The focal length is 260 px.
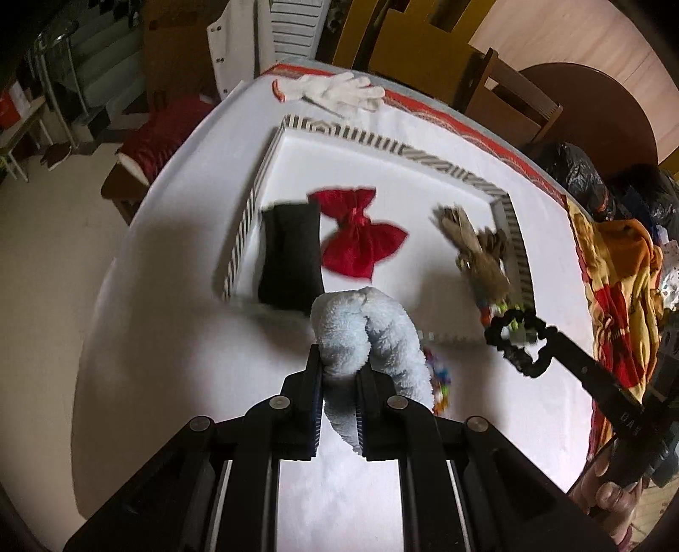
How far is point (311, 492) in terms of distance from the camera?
0.170 metres

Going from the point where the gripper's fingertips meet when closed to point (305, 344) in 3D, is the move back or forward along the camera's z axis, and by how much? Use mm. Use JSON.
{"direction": "forward", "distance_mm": 83}

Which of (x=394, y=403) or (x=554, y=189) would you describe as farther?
(x=554, y=189)

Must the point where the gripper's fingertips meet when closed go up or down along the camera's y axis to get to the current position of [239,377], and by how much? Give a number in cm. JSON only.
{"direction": "down", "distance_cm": 4.0}

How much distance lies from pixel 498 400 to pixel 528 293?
136mm

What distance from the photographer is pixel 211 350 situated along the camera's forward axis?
191 mm

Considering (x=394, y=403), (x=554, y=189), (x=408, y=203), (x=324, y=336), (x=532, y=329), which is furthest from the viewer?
(x=554, y=189)

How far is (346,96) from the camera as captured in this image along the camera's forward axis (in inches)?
13.55

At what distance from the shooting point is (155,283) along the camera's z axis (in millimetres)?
194

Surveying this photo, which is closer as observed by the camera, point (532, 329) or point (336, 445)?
point (532, 329)

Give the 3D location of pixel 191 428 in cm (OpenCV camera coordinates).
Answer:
(-4.6, 4.4, 6.2)

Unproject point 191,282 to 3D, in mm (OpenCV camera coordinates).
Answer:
(-131, -2, 204)

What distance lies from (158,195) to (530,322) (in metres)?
0.375

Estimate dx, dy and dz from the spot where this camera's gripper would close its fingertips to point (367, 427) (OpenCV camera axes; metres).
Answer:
(0.009, 0.008, -0.060)

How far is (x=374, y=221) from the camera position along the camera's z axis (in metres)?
0.272

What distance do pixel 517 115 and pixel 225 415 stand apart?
113.4cm

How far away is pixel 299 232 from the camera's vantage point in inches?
8.22

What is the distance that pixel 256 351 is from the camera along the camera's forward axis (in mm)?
201

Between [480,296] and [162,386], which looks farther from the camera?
[480,296]

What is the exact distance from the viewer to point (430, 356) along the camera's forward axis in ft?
0.769

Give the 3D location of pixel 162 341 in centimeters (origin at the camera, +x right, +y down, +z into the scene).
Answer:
(-15.1, 4.8, 18.1)

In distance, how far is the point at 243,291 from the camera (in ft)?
0.695

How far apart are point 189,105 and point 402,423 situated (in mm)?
1109

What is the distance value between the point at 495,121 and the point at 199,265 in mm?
1020

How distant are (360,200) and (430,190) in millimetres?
122

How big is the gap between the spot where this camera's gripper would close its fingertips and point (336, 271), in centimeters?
10.8

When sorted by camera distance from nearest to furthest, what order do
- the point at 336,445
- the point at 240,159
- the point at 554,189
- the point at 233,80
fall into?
the point at 336,445, the point at 240,159, the point at 554,189, the point at 233,80
